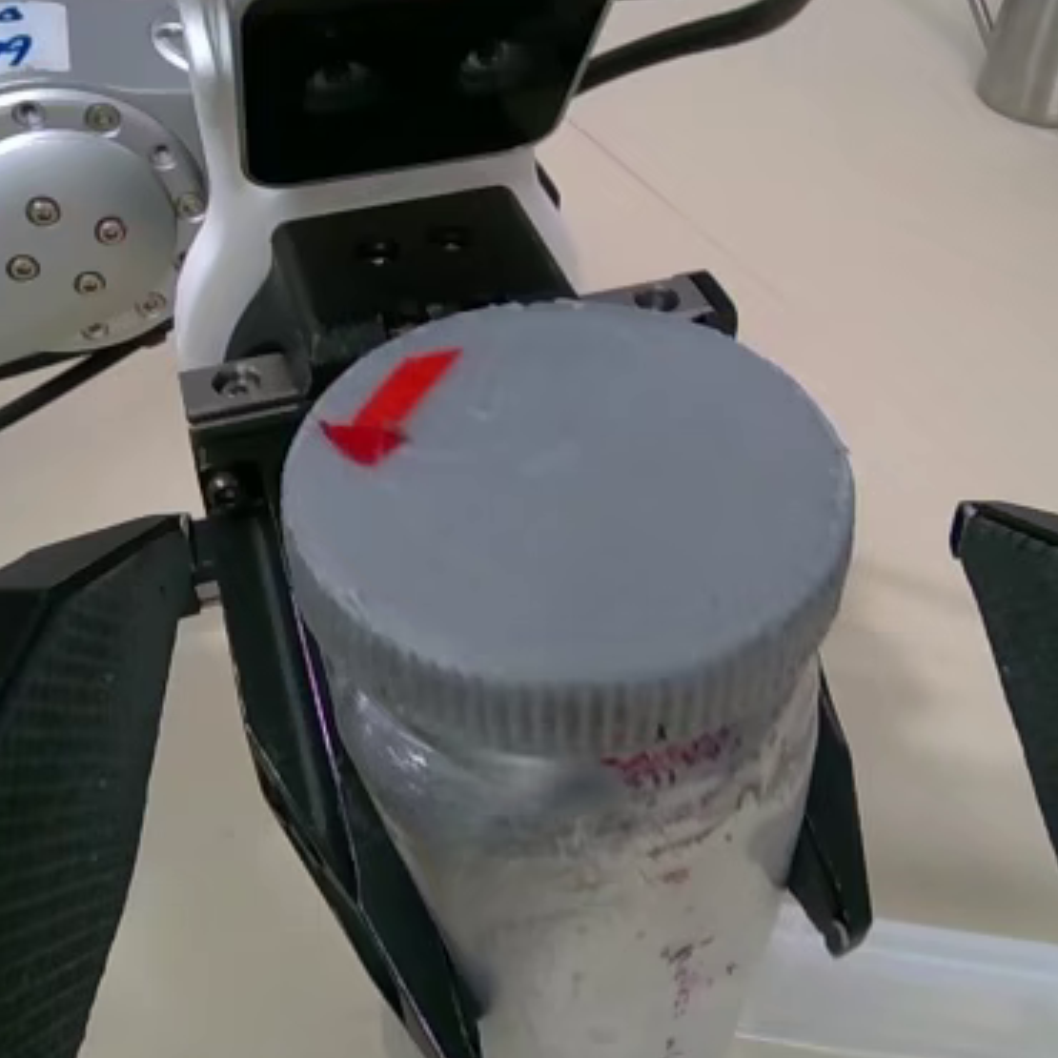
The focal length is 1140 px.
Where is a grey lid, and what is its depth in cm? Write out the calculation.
Pixel: (596, 561)
Edge pixels: (287, 529), (850, 529)
Apparent span = 850 - 287 = 563 px
Real span: about 4.2 cm
Distance = focal length * real span / apparent span = 1140 * 4.2 / 563 = 8.5 cm
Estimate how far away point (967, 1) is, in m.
0.665
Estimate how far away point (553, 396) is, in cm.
9.5
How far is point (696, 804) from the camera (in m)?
0.089
